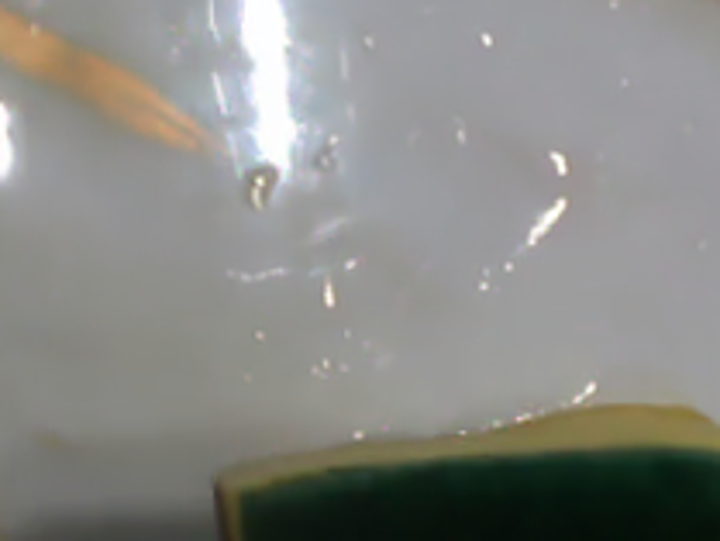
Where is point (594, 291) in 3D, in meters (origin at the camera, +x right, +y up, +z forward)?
(0.032, -0.003, 0.215)

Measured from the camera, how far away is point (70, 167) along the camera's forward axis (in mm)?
206

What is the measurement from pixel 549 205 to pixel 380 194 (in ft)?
0.075

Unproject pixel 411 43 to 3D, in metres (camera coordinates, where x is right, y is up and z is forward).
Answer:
(0.007, 0.030, 0.212)

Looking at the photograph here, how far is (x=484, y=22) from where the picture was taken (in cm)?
21.4

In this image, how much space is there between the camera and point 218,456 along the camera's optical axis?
20.7cm

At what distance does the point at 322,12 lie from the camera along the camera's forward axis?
0.692 feet

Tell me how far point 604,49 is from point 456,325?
42mm

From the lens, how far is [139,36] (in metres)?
0.208

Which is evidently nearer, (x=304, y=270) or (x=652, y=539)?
(x=652, y=539)

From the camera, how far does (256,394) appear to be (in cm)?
20.8

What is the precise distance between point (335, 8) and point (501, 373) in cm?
5.4

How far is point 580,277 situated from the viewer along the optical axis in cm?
21.5

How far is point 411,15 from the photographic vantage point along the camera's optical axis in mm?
212

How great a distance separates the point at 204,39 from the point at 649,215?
65 mm

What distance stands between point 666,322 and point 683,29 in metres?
0.040

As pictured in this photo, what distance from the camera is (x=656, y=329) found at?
0.216 m

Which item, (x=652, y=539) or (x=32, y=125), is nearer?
(x=652, y=539)

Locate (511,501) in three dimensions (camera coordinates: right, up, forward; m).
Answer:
(0.015, -0.023, 0.157)
